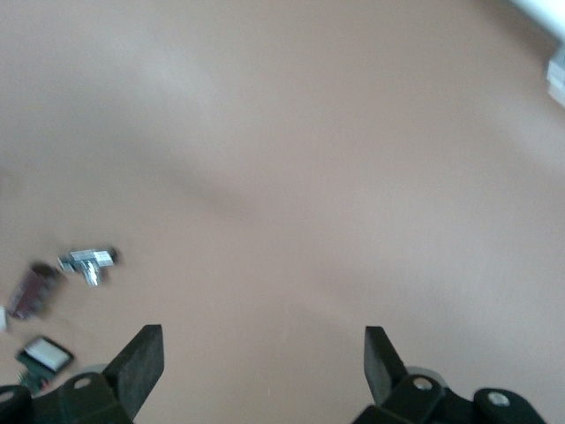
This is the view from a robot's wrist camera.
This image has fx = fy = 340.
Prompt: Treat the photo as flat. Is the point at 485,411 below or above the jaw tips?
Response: In the photo, the point at 485,411 is below the jaw tips.

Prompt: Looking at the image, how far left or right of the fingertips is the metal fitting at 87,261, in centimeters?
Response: For the metal fitting at 87,261: 21.4 cm to the left.

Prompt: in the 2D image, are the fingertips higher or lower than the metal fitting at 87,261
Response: In the 2D image, the fingertips appear lower than the metal fitting at 87,261.

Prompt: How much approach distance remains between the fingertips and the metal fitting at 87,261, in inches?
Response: 8.7 in ahead.

